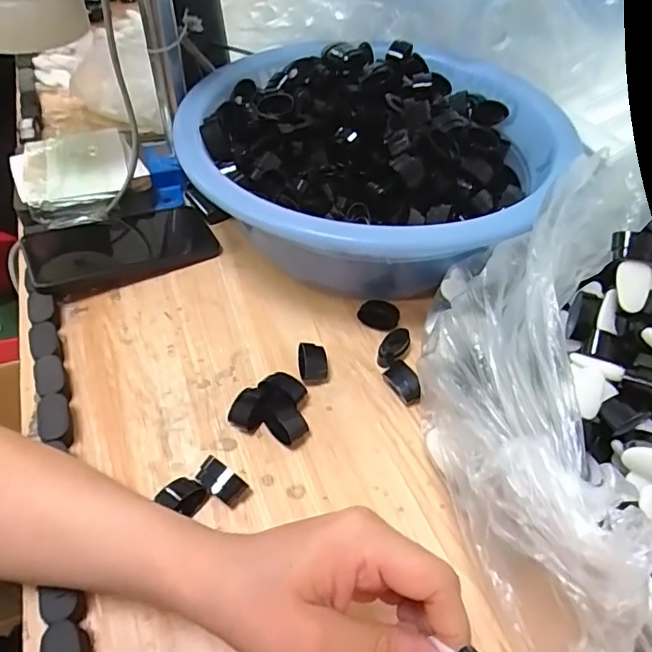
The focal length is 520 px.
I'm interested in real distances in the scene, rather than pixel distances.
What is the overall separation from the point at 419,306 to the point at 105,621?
1.082 ft

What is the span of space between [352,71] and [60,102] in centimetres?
44.5

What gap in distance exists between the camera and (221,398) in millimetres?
393

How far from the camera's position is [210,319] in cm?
45.6

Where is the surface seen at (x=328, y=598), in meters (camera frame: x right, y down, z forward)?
(0.001, 0.109, 0.210)

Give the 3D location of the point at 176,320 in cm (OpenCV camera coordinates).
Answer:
(-12.8, -0.5, 44.8)

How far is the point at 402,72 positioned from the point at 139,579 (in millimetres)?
569

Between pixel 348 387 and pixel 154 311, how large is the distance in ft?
0.598

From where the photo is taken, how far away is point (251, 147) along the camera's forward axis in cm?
48.8

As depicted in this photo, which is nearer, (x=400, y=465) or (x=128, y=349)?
(x=400, y=465)

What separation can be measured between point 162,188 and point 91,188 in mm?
75

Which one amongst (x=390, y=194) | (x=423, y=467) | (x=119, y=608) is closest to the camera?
(x=119, y=608)

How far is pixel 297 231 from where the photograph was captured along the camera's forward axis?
366 millimetres

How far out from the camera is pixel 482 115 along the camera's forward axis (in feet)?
1.818

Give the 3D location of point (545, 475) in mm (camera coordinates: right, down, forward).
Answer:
(91, 62, 217)

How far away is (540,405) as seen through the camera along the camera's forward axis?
0.257 meters

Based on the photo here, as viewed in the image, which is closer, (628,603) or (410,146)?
(628,603)

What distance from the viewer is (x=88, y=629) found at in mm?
287

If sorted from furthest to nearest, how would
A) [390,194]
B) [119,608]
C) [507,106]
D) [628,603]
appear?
[507,106] > [390,194] > [119,608] > [628,603]

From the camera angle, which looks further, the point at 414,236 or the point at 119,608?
the point at 414,236

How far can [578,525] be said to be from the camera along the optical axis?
0.667 ft

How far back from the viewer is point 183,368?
41.2 cm

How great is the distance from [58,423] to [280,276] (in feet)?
0.718
